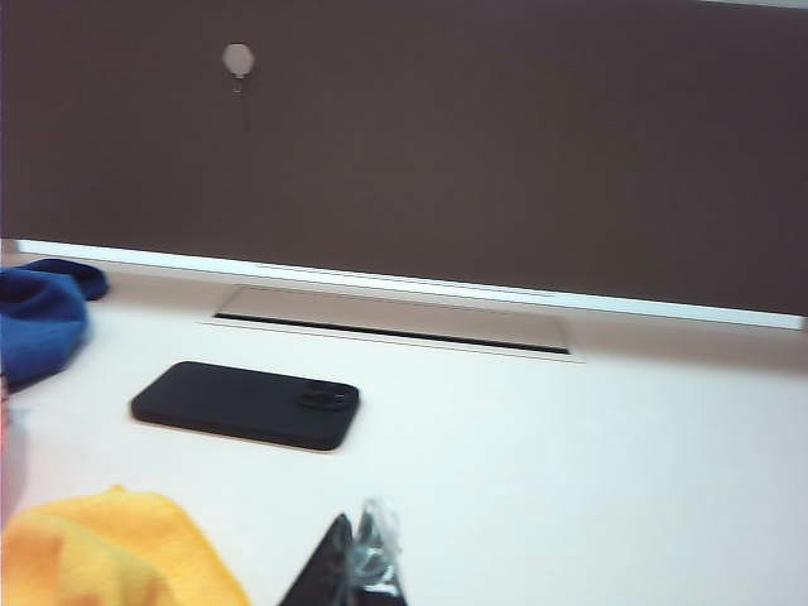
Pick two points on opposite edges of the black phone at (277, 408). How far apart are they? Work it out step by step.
Real span ≈ 16.4 cm
Edge pixels: (144, 389), (351, 419)
Span in the image = √((351 - 144)² + (419 - 389)²) = 209 px
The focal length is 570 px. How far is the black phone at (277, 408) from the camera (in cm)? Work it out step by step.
Depth = focal length · real span / span in the image = 570 · 16.4 / 209 = 44.7 cm
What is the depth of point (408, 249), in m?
0.693
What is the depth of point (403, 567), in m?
0.318
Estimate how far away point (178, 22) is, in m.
0.612
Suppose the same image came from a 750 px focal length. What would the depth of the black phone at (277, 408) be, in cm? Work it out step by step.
Depth = focal length · real span / span in the image = 750 · 16.4 / 209 = 58.9 cm
